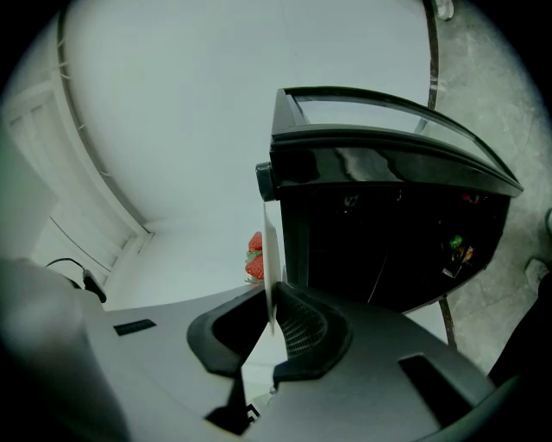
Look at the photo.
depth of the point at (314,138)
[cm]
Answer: I'd estimate 7.9 centimetres.
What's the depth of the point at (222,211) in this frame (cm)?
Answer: Close to 101.7 centimetres.
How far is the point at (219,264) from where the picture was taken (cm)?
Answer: Close to 89.8 centimetres.
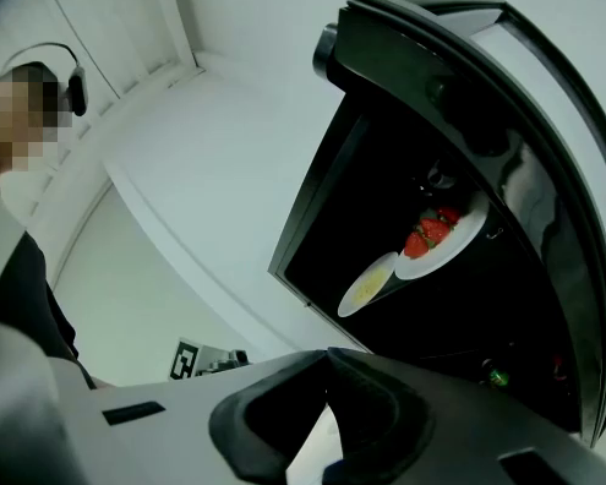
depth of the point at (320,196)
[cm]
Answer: I'd estimate 20.1 centimetres.
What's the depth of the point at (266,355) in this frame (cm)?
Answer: Close to 69.0 centimetres.
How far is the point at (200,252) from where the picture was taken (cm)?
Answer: Close to 79.9 centimetres.
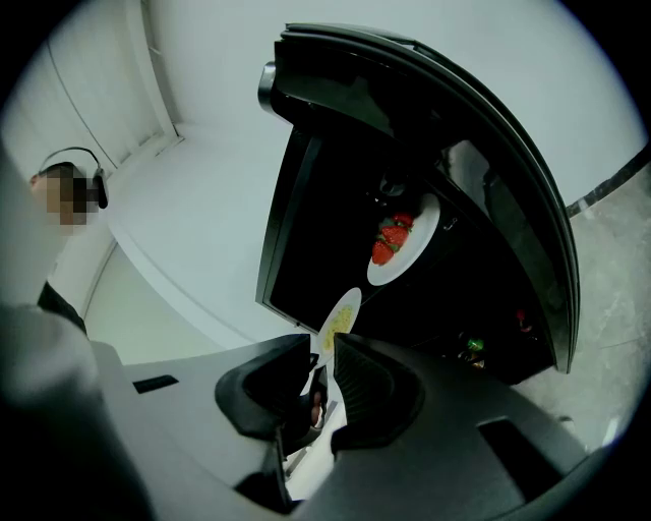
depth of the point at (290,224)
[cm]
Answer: I'd estimate 17.4 centimetres.
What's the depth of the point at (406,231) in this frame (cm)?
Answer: Close to 19.4 centimetres.
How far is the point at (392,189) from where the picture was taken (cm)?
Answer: Close to 14.9 centimetres.
